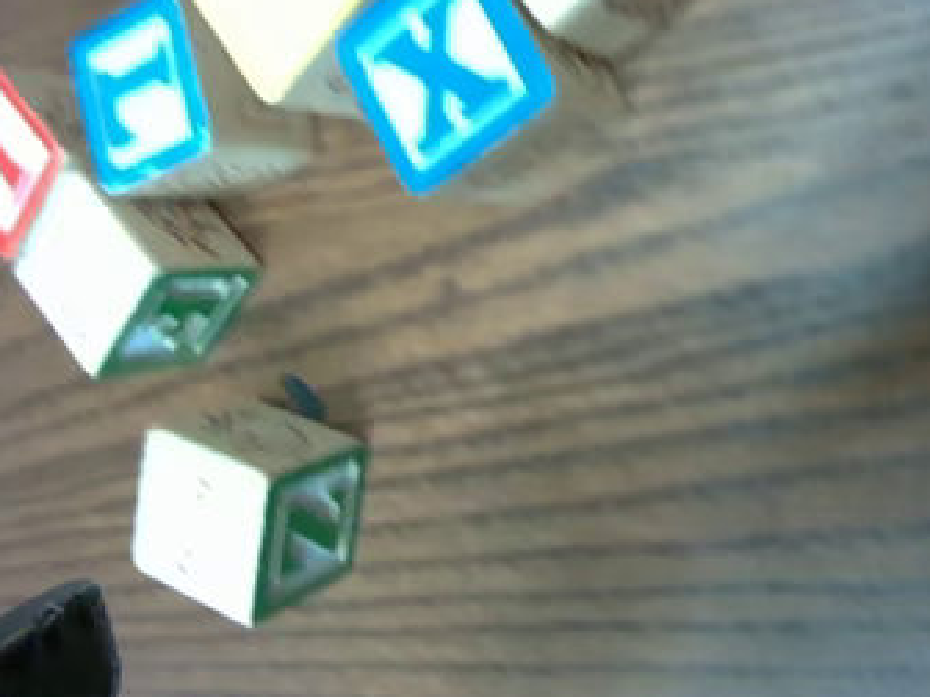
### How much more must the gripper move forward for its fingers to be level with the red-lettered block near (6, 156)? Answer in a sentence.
Along where the gripper points, the separation between its tips and the red-lettered block near (6, 156) is 107 mm.

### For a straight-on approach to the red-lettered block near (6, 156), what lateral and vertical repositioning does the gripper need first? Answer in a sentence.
In the wrist camera view, aligning the jaws with the red-lettered block near (6, 156) takes a move of 111 mm to the left and 22 mm up.

